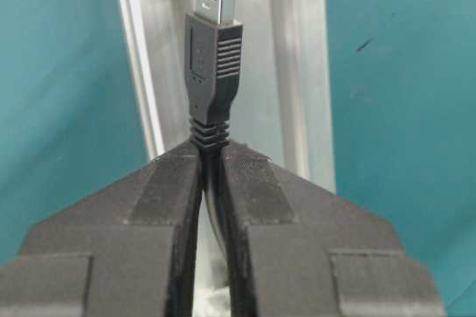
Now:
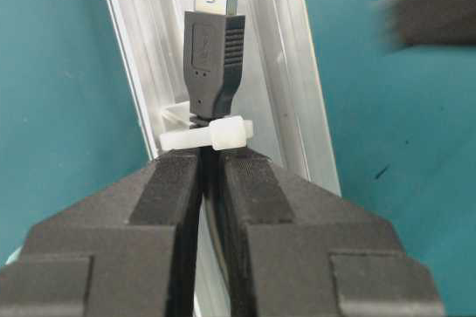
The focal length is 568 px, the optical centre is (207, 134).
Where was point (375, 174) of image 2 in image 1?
[358, 46]
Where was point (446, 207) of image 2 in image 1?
[423, 90]
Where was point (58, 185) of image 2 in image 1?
[15, 21]
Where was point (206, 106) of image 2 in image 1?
moved
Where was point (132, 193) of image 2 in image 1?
on the gripper
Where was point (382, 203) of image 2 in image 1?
[360, 80]
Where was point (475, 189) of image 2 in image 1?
[454, 73]
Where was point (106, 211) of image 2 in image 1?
on the gripper
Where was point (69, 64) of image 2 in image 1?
out of view
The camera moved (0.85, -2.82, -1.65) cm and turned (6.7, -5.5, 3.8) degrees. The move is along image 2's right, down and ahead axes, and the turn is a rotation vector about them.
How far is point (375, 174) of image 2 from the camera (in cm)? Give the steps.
Same point in image 1: (358, 46)
Lens distortion: small
Without the rotation = (358, 46) rotated by (-6.7, 5.5, -3.8) degrees = (412, 100)
Disparity in y = 100 − 174 = -74 px
Pixels from centre = 100 − 134 = -34 px
Depth = (focal length × move down − pixels from centre × move ahead) / disparity = (568 × (-2.82) − (-34) × (-1.65)) / (-74) = (-1601.76 − 56.1) / (-74) = -1657.86 / (-74) = 22.4 cm
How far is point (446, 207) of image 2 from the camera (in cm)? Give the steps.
Same point in image 1: (423, 90)
Lens distortion: small
Without the rotation = (423, 90) rotated by (-6.7, 5.5, -3.8) degrees = (486, 139)
Disparity in y = 139 − 207 = -68 px
Pixels from centre = 139 − 134 = 5 px
Depth = (focal length × move down − pixels from centre × move ahead) / disparity = (568 × (-2.82) − 5 × (-1.65)) / (-68) = (-1601.76 − (-8.25)) / (-68) = -1593.51 / (-68) = 23.4 cm
